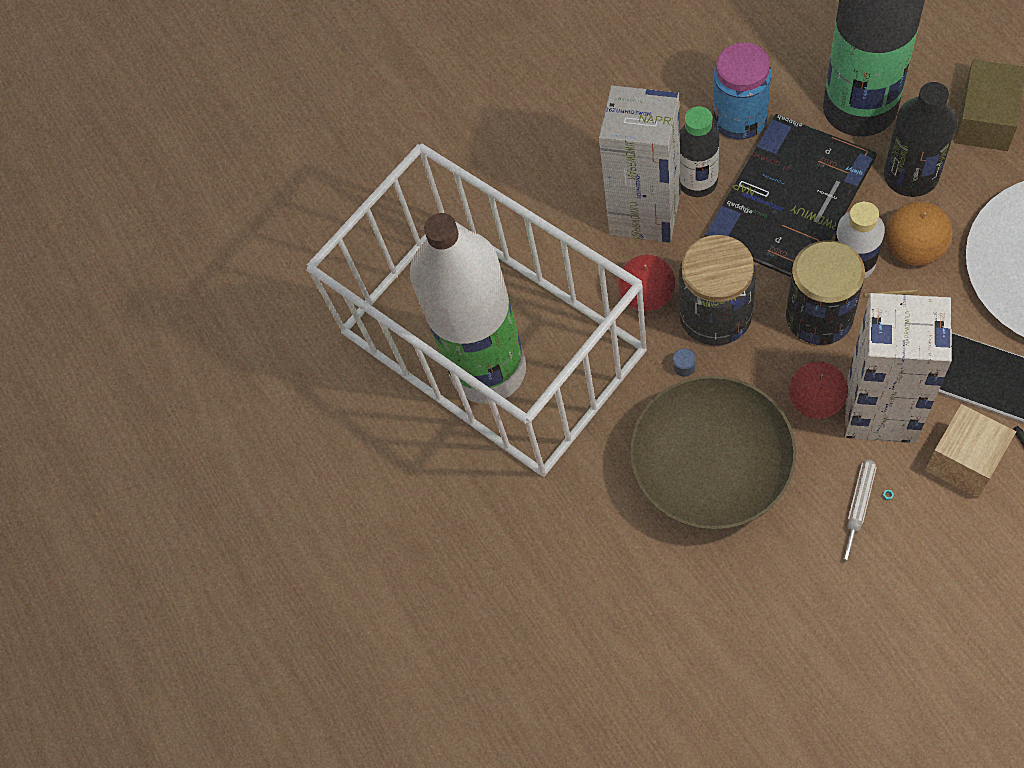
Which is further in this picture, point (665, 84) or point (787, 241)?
point (665, 84)

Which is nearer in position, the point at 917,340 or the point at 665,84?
the point at 917,340

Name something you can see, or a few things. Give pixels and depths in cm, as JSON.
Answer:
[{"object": "jar", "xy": [716, 290], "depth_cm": 133.9}, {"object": "bottle", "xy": [468, 306], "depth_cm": 124.0}]

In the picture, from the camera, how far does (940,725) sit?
4.094ft

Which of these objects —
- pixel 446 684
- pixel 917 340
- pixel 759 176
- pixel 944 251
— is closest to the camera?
pixel 917 340

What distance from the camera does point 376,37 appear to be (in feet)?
5.521

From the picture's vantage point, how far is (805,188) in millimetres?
1497

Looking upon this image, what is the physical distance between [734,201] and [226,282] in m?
0.615

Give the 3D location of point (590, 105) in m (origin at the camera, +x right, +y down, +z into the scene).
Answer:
(0.097, -0.346, 1.596)

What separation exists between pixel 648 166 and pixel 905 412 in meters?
0.368

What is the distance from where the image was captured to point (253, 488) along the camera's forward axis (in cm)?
144.2

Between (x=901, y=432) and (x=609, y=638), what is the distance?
0.373 m

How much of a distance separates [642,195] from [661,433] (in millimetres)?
264

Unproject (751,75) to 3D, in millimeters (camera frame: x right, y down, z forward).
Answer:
(270, -348, 1452)

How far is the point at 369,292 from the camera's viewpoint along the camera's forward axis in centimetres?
152.7

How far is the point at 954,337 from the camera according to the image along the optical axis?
1.401 metres

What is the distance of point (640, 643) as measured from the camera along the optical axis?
131.7cm

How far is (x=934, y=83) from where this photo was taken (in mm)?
1367
